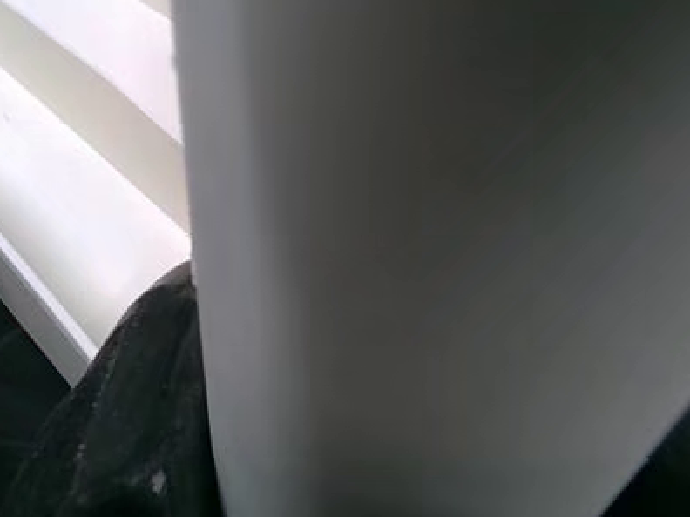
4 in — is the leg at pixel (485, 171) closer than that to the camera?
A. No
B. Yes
B. Yes
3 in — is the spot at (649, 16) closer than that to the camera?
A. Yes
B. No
A. Yes
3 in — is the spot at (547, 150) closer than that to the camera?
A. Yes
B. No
A. Yes
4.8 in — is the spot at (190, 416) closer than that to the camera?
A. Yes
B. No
A. Yes
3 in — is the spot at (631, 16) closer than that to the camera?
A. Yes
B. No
A. Yes
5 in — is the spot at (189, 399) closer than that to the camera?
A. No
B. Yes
B. Yes
